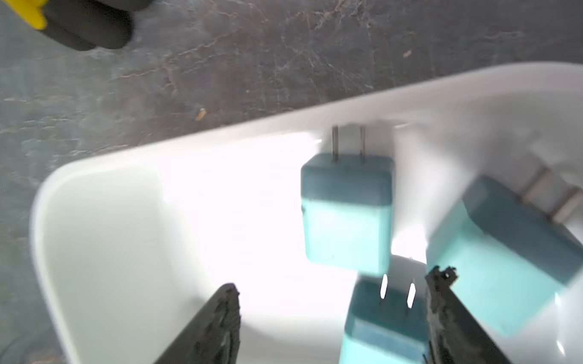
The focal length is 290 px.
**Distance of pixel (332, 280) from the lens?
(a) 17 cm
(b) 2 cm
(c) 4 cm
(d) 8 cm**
a

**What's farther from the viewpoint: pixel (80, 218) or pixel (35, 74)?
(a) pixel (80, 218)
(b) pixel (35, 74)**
b

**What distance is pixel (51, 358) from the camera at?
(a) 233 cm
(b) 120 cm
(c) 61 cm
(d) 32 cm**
d

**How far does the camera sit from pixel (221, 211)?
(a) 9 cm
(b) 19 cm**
b

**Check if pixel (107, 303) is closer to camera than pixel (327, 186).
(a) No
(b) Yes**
a

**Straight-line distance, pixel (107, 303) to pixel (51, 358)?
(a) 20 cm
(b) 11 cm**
a

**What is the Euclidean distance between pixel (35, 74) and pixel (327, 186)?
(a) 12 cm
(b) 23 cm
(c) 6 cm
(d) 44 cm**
b

